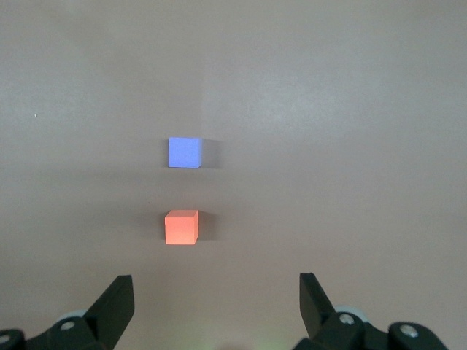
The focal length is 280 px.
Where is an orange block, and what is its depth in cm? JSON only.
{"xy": [180, 222], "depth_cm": 59.2}
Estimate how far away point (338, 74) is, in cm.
59.2
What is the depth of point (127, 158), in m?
0.633
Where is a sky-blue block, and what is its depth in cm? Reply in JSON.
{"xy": [185, 149], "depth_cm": 56.6}
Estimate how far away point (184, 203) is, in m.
0.646
